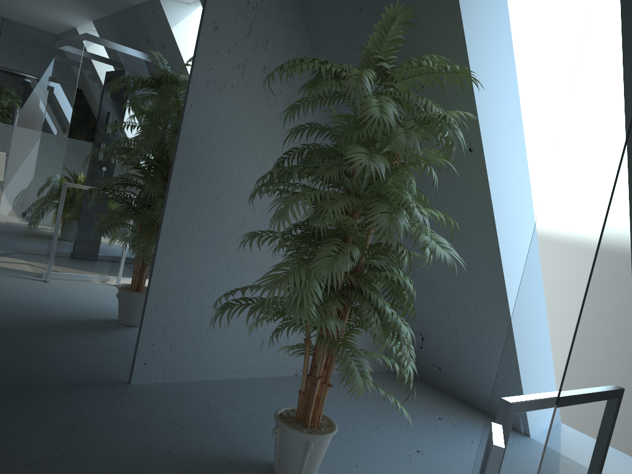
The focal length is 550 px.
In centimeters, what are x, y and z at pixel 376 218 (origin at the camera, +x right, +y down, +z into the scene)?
(21, -7, 191)

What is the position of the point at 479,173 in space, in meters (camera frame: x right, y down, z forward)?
(0.82, -0.32, 2.73)

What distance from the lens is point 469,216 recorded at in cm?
295

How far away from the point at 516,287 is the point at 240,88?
1895mm

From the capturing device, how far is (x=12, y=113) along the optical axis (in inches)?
94.9

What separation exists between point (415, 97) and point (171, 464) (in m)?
1.79

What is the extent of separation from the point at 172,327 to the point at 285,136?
129 centimetres

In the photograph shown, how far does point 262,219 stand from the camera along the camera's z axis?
3290mm

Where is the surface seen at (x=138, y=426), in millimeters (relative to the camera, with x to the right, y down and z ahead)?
(-824, 881, 2542)

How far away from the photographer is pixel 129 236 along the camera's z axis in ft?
9.31

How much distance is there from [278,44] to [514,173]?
149 cm

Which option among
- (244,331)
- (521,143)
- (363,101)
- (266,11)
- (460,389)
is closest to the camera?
(363,101)

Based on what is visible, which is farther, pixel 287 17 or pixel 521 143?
pixel 287 17

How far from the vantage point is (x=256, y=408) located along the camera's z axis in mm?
3030

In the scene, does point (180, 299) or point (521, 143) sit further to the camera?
point (180, 299)

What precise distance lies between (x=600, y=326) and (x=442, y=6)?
211 centimetres

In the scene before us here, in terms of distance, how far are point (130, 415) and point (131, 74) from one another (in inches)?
65.1

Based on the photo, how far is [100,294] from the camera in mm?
2806

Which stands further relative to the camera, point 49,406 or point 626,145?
point 49,406

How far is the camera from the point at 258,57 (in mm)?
3059

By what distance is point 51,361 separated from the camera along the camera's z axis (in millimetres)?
2722

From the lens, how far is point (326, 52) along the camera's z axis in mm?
3173

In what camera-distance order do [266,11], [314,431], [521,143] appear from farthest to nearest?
[266,11] → [521,143] → [314,431]
